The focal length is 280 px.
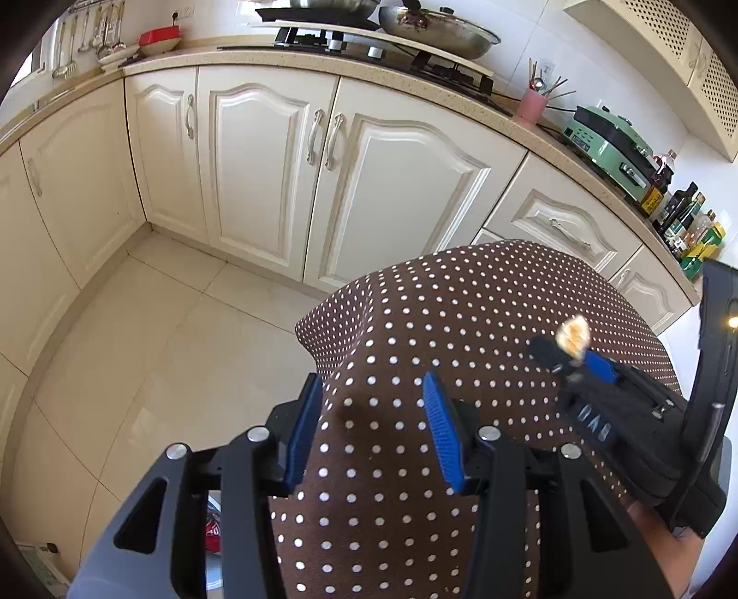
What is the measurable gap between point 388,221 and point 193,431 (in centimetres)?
79.3

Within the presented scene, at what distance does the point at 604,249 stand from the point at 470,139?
431 millimetres

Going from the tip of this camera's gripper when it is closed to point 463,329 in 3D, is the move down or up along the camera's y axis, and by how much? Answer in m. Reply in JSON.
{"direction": "up", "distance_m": 0.021}

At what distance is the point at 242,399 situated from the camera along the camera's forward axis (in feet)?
2.450

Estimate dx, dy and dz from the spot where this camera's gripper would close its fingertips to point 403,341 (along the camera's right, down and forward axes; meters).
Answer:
(0.018, -0.016, 0.029)

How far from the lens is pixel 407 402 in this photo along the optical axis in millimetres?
137

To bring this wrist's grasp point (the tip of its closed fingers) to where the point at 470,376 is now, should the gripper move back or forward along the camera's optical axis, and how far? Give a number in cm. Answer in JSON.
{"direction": "forward", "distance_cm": 2.3}

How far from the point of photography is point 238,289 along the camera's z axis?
3.143ft

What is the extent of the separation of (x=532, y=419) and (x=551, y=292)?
5.42 inches

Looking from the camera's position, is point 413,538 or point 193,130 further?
point 193,130

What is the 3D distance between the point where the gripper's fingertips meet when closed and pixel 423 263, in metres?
0.118

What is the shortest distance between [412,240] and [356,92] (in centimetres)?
38.4

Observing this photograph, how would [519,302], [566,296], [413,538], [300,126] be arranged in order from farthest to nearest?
[300,126], [566,296], [519,302], [413,538]

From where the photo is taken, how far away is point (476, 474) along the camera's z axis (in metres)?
0.064

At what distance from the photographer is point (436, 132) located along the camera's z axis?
476 mm

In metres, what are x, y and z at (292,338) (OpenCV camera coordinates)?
(-0.262, 0.101, 0.909)

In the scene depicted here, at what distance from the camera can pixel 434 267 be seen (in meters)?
0.209

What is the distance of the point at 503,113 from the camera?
45.5cm

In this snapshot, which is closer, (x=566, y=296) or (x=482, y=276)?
(x=482, y=276)

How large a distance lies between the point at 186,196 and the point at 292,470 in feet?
3.367

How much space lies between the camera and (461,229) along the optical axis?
63.1cm

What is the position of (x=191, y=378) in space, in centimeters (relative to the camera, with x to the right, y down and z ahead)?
(-55.5, 21.6, 73.0)

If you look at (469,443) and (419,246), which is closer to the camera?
(469,443)

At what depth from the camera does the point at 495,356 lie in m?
0.167

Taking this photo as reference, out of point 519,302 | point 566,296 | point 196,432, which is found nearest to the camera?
point 519,302

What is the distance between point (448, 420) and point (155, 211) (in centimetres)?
127.4

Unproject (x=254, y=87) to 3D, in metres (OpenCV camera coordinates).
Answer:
(-0.269, -0.507, 0.463)
